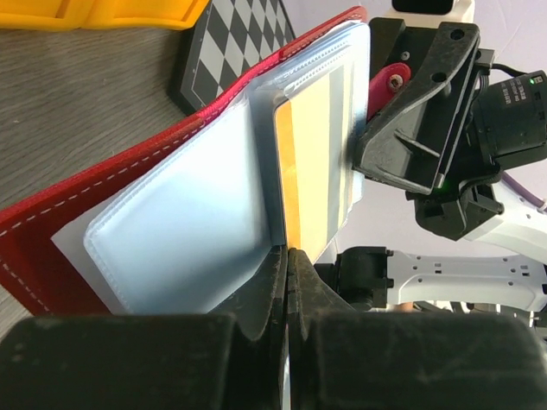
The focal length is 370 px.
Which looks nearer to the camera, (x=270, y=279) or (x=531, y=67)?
(x=270, y=279)

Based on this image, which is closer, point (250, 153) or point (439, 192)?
point (250, 153)

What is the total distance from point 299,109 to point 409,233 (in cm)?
77.0

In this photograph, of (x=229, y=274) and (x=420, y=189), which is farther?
(x=420, y=189)

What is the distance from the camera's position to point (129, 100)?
0.910 feet

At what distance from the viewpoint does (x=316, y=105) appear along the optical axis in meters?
0.13

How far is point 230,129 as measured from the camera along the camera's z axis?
0.357 feet

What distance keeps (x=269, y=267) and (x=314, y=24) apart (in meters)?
0.64

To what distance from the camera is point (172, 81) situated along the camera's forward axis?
0.32 metres

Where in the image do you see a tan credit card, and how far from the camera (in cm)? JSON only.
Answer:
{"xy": [311, 163], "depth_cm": 14.1}

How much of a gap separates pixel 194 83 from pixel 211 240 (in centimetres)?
25.0

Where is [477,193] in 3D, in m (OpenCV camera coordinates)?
(0.189, -0.010, 0.334)

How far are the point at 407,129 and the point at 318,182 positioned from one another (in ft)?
0.25

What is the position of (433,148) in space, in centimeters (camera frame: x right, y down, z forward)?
(9.2, -3.2, 21.0)

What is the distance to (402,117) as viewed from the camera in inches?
7.17

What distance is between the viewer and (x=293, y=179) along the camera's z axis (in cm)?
13.3

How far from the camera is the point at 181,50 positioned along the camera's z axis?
324 mm

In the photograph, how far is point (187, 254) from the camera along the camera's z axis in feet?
0.34
